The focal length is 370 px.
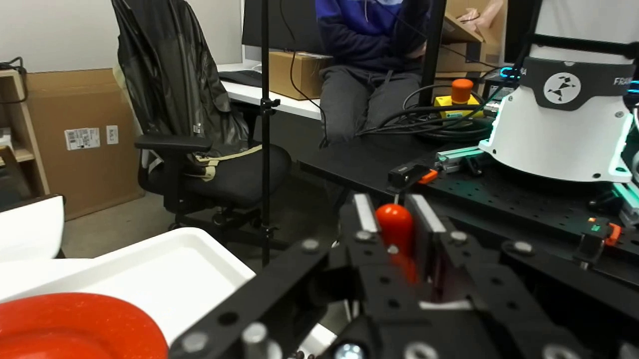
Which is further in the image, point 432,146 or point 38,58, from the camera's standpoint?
point 38,58

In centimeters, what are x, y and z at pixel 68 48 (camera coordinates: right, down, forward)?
(-114.3, -59.8, 167.2)

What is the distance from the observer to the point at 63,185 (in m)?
1.724

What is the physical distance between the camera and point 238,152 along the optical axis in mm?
1472

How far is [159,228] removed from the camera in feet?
6.042

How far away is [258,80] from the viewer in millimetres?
1683

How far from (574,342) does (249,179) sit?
129.2 centimetres

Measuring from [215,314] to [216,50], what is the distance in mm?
2265

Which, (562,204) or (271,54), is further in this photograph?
(271,54)

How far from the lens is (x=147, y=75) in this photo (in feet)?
3.929

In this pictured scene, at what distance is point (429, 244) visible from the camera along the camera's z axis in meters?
0.138

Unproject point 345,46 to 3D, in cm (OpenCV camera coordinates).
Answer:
(9.8, -48.5, 133.6)

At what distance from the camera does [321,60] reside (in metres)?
1.441

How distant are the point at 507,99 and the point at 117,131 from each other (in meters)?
1.856

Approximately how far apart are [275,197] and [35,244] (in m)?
1.407

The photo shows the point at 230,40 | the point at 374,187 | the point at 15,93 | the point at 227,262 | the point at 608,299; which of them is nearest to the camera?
the point at 608,299

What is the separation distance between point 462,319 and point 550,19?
50.1cm

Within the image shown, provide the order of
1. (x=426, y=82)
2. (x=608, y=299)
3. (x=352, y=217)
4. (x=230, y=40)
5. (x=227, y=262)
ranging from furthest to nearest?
(x=230, y=40), (x=426, y=82), (x=227, y=262), (x=352, y=217), (x=608, y=299)

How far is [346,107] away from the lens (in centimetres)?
118.9

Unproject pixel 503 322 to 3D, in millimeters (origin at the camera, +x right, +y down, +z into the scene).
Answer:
(42, 32, 83)

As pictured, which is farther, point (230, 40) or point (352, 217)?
point (230, 40)

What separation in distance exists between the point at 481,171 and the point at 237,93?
45.94 inches

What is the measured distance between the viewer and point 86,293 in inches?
14.66
